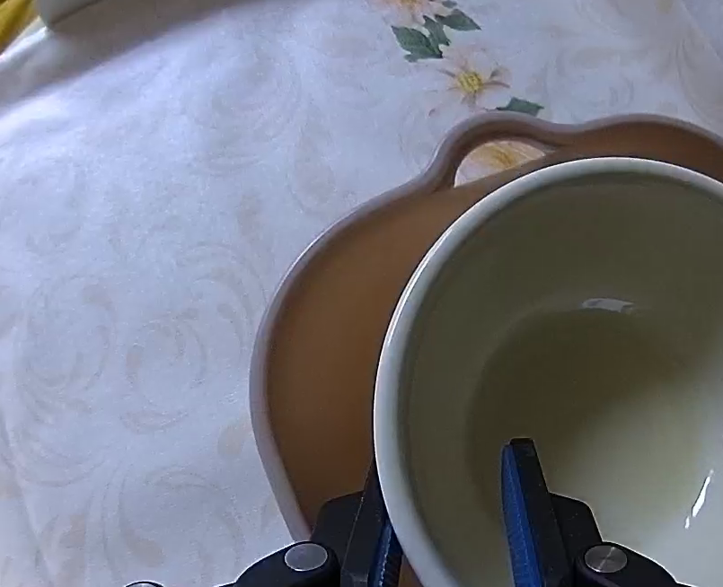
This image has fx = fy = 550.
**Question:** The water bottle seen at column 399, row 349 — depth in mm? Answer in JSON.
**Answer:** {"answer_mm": null}

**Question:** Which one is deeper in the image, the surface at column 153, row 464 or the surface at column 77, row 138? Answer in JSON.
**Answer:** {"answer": "surface at column 77, row 138"}

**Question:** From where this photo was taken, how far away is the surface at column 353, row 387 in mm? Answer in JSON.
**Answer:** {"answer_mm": 112}

